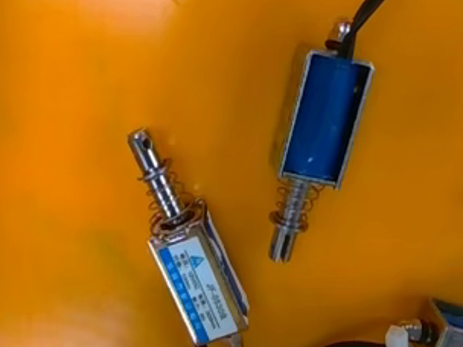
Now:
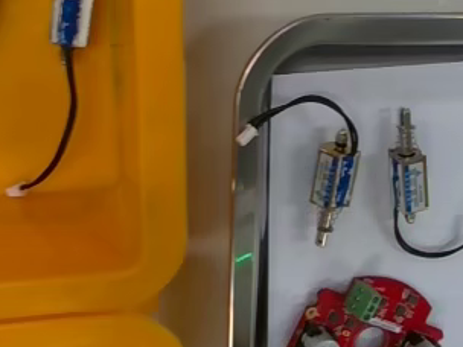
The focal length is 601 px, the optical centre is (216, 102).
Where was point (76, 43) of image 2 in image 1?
out of view
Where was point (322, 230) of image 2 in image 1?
out of view
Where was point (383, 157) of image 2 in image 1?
out of view
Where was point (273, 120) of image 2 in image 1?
out of view
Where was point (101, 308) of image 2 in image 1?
out of view
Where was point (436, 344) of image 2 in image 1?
out of view
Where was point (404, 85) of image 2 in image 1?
out of view
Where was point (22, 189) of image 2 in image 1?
out of view
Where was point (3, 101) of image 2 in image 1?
out of view
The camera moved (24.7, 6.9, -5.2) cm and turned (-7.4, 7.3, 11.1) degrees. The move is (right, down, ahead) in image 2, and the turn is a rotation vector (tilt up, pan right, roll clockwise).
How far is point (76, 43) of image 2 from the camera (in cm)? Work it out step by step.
Same point in image 1: out of view, so can't triangulate
Estimated depth ≈ 24.3 cm
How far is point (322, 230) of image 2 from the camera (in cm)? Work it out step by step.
Same point in image 1: out of view, so can't triangulate
Estimated depth ≈ 29.7 cm
